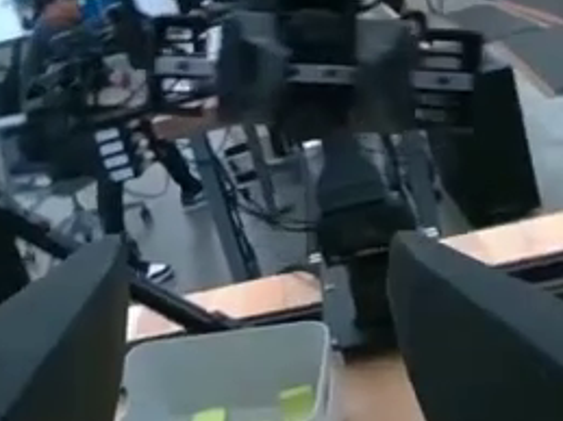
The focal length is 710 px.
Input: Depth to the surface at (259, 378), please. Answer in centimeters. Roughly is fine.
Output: 64 cm
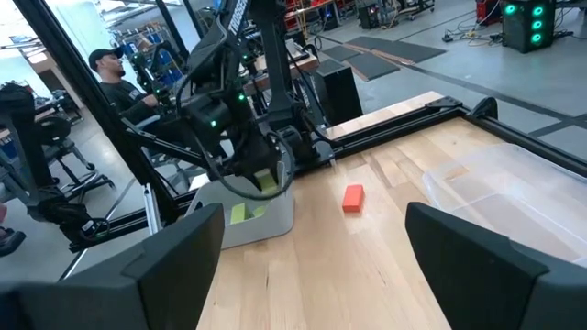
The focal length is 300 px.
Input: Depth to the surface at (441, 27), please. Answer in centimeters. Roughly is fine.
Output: 477 cm
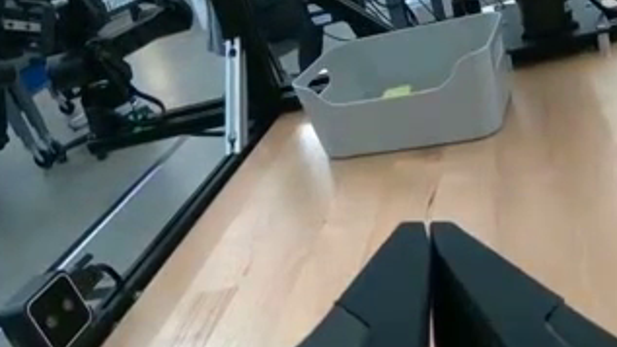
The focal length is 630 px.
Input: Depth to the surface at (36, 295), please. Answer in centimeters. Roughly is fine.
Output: 44 cm
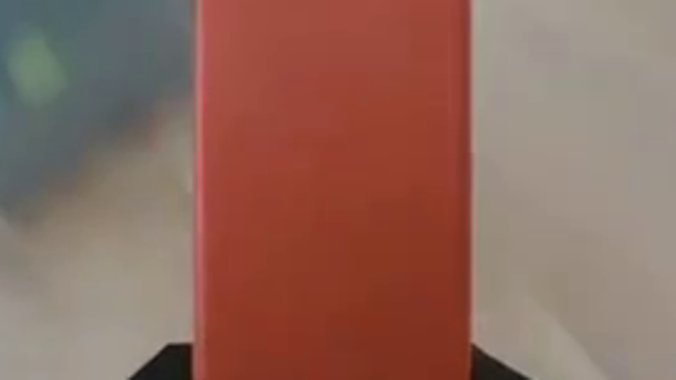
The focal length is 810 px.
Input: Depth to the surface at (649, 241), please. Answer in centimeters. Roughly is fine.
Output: 26 cm
